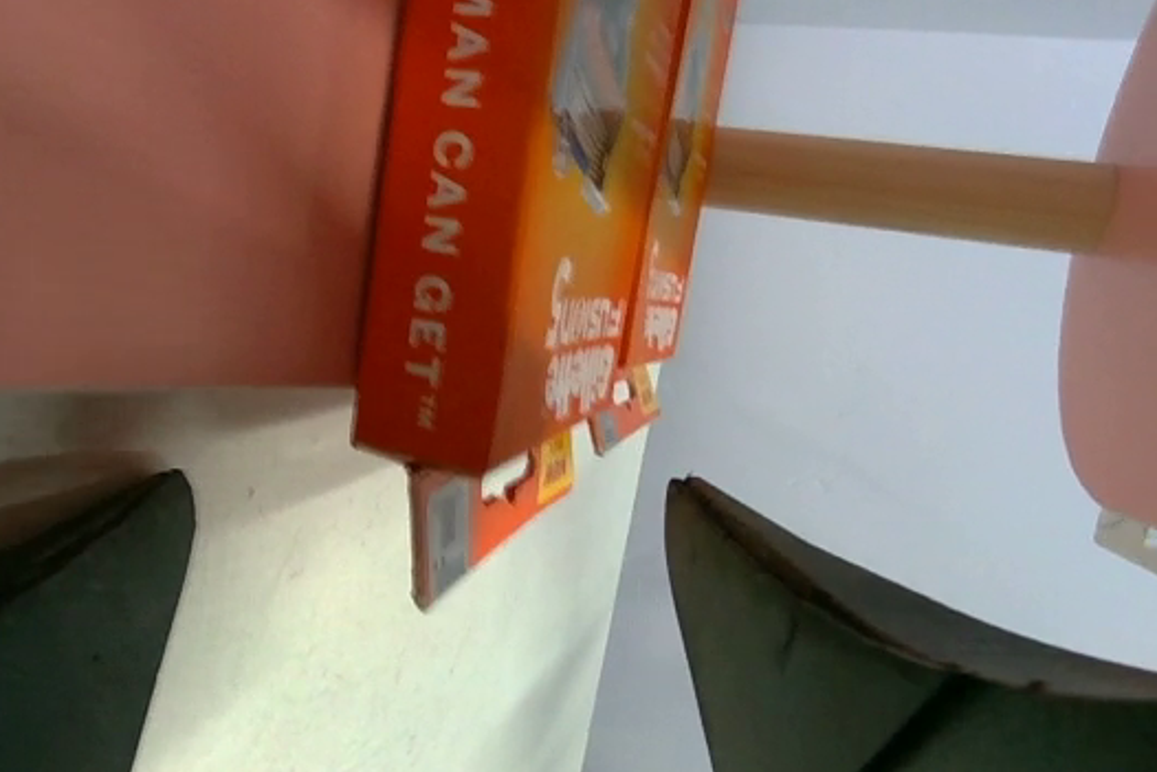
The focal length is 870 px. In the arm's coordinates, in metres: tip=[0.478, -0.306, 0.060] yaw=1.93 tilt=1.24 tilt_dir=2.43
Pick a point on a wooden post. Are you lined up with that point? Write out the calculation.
Wooden post: pixel (1039, 203)
Where the gripper would land, going straight down: (430, 489)
Gap right in the image ≈ 0.206 m
Gap up in the image ≈ 0.021 m
Image right, in the arm's axes = (cos(yaw), sin(yaw)) = (cos(1.93), sin(1.93)) = (-0.352, 0.936)
Image up, in the arm's axes = (-sin(yaw), cos(yaw)) = (-0.936, -0.352)
Move = gap right × image right + gap up × image up = 0.206 × (-0.352, 0.936) + 0.021 × (-0.936, -0.352) = (-0.092, 0.185) m
Target = tip + move = (0.478, -0.306) + (-0.092, 0.185) = (0.386, -0.121) m
Distance to move = √((-0.092)² + 0.185²) = 0.207 m
Lined up (within 0.02 m)? 0.207 ≥ 0.02, so no
